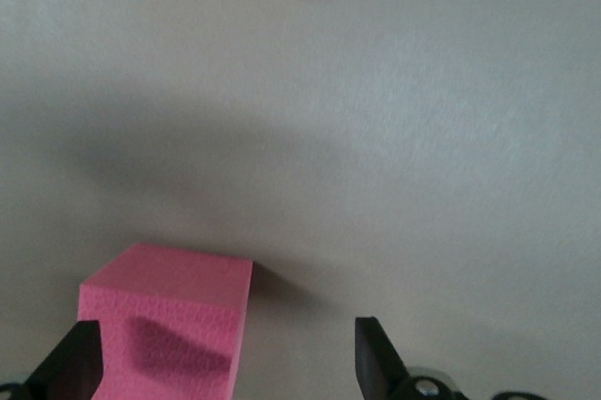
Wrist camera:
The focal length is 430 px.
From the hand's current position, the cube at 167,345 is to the left.
